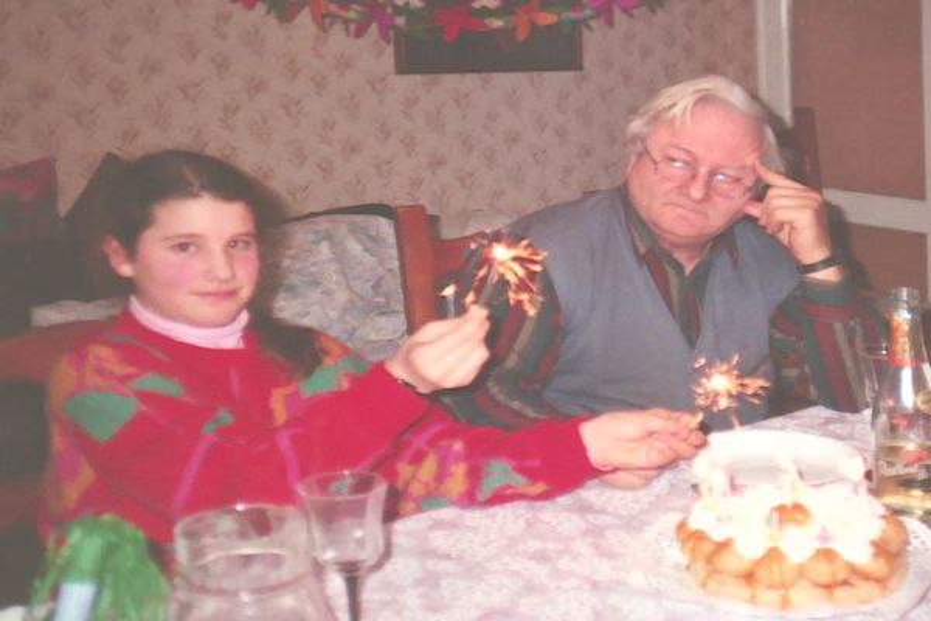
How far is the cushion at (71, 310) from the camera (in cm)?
220.7
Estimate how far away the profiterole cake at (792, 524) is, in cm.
97.4
